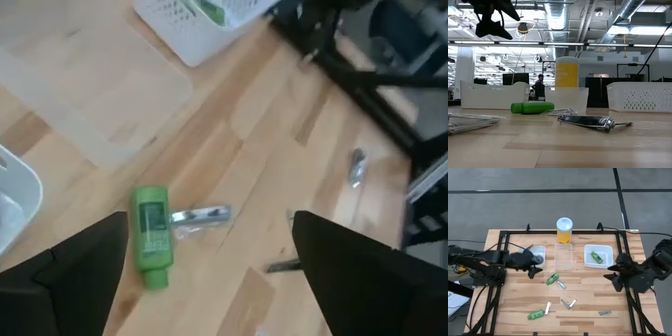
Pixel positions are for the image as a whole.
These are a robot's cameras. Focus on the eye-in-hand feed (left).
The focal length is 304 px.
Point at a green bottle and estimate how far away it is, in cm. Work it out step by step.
Pixel: (150, 236)
Endpoints: (149, 186), (154, 288)
Span in the image = sqrt((154 - 149)^2 + (288 - 186)^2) = 102 px
Physical span ≈ 9.7 cm
Depth = focal length * physical span / span in the image = 304 * 9.7 / 102 = 28.9 cm
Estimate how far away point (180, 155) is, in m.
0.370
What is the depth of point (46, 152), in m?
0.297
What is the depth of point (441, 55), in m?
1.565
